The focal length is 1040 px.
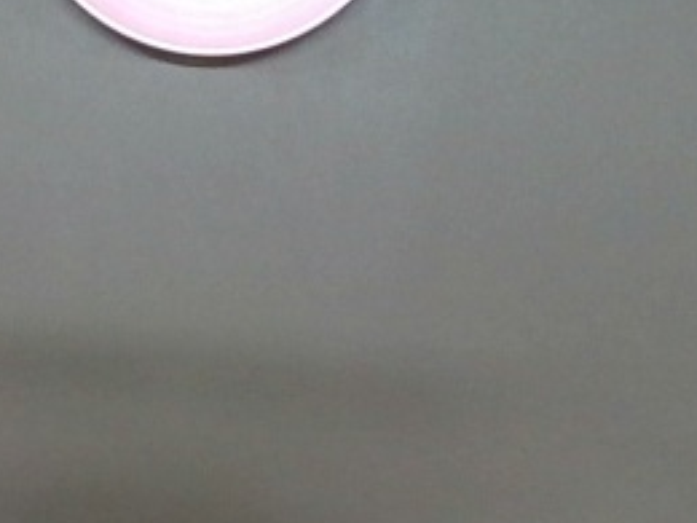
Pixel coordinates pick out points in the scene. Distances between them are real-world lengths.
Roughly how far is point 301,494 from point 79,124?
0.761ft

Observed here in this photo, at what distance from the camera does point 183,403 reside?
1.813 ft

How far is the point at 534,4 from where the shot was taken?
558 millimetres

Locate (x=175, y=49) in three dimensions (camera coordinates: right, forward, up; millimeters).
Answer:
(-86, 517, 104)

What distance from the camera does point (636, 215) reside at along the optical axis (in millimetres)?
579

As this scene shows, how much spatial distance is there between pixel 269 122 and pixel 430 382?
163mm

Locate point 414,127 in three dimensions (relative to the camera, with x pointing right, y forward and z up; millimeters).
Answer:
(31, 555, 67)

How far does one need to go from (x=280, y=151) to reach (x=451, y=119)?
89mm

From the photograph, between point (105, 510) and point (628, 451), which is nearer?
point (105, 510)

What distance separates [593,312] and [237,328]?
0.189m

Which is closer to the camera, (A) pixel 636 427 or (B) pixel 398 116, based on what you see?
(B) pixel 398 116

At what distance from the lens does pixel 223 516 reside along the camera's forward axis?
0.562 m

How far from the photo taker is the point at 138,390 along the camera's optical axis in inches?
21.59

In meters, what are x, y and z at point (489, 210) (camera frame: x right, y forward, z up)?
(0.070, 0.566, 0.025)

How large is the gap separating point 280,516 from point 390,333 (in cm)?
11.7

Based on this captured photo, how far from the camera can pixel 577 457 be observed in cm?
58.8

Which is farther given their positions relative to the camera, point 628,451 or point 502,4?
point 628,451

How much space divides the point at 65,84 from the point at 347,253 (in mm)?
170

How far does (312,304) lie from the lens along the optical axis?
0.557 m

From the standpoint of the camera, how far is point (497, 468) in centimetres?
58.3

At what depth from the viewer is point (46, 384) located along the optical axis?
1.773ft
